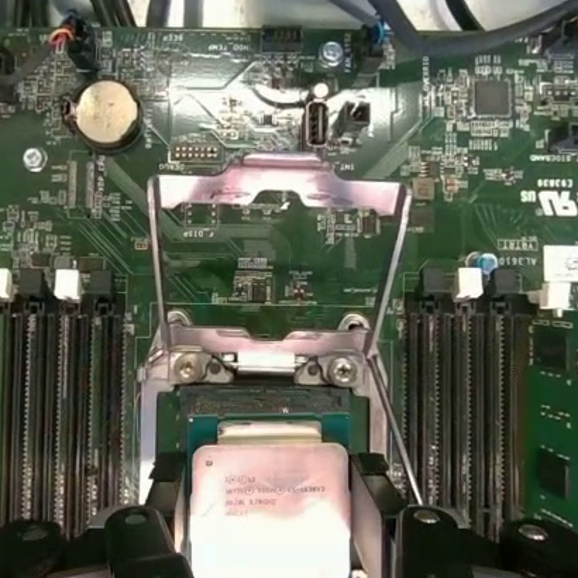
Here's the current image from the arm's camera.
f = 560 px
A gripper closing on the chip @ x=489, y=92 needs an opening of about 1.1 centimetres.
